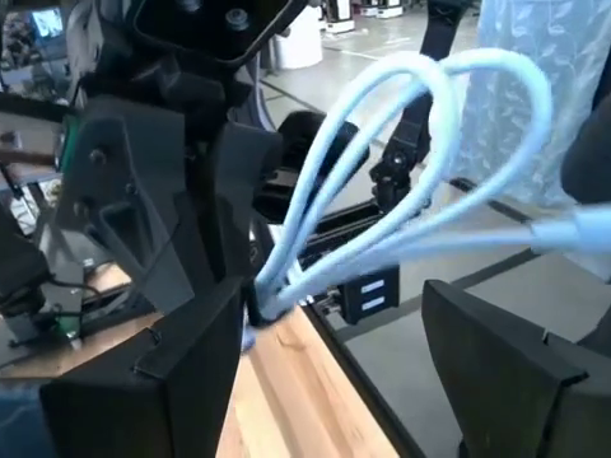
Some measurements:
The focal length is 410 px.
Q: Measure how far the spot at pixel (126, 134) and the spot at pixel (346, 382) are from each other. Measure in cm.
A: It comes to 43.6 cm.
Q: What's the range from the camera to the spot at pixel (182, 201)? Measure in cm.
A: About 13.5 cm from the camera.
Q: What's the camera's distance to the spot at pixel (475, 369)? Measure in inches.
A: I'd say 3.2 in.
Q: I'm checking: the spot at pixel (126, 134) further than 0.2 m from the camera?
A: no
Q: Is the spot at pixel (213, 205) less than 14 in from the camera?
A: yes
